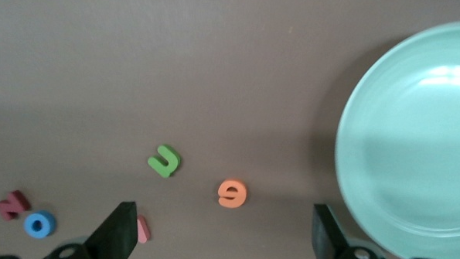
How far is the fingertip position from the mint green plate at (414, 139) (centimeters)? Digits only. 18.1
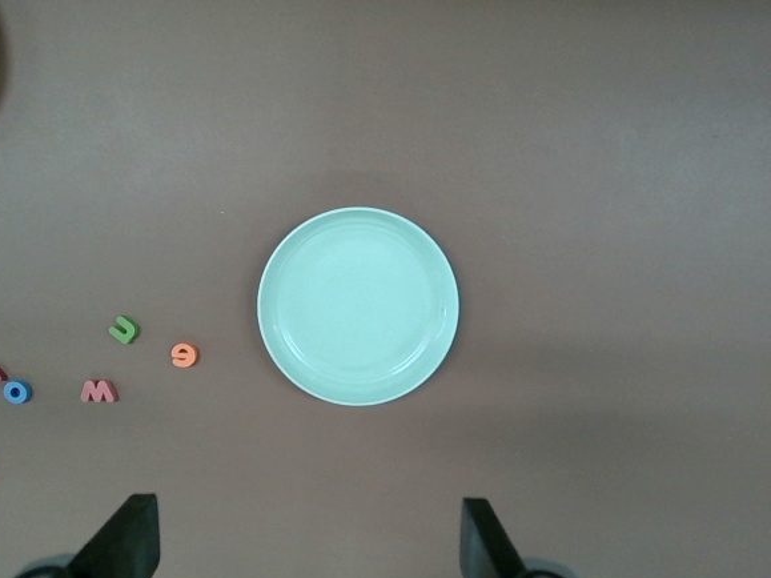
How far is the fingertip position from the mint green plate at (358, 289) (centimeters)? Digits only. 37.4
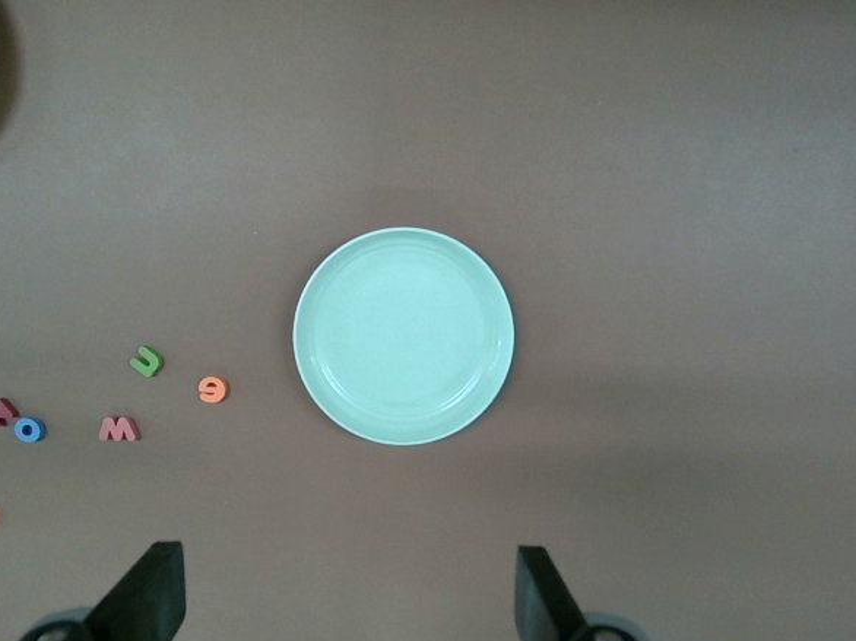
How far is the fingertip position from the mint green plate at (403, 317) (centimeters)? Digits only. 37.4
